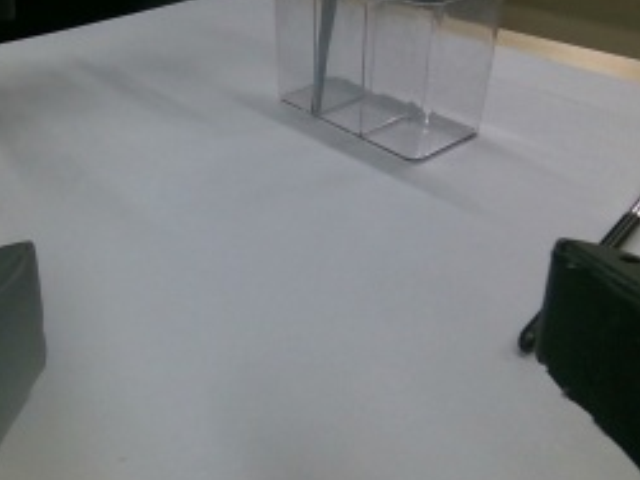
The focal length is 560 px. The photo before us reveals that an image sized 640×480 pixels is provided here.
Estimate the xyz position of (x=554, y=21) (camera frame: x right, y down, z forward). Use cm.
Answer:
(59.5, -56.2, 150.5)

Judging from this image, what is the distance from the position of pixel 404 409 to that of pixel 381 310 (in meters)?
0.046

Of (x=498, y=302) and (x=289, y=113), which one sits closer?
(x=498, y=302)

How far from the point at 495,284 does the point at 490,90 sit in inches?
7.92

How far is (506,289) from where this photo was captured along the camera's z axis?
0.765ft

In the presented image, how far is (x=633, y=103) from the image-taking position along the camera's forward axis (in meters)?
0.374

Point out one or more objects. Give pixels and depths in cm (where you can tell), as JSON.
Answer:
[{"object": "dark brush", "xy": [638, 213], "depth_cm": 27.2}, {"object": "clear plastic organiser", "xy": [396, 39]}]

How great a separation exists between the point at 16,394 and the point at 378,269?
0.611ft

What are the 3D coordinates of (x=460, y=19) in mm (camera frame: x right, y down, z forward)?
(67, -107, 279)

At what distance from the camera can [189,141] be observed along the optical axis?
0.339 metres

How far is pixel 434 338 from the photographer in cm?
21.1

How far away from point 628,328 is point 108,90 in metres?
0.408

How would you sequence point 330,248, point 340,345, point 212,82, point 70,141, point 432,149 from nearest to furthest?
point 340,345 → point 330,248 → point 432,149 → point 70,141 → point 212,82

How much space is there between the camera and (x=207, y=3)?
60.5 cm

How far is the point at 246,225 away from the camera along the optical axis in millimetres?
268

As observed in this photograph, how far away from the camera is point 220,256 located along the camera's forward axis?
24.9cm

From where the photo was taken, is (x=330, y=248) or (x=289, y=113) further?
(x=289, y=113)

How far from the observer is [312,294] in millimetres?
230
